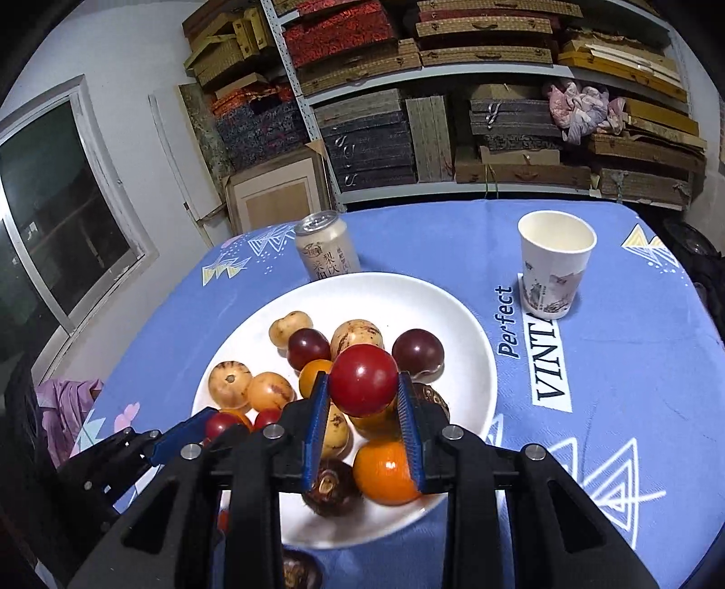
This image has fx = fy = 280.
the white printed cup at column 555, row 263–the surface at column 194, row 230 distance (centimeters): 156.6
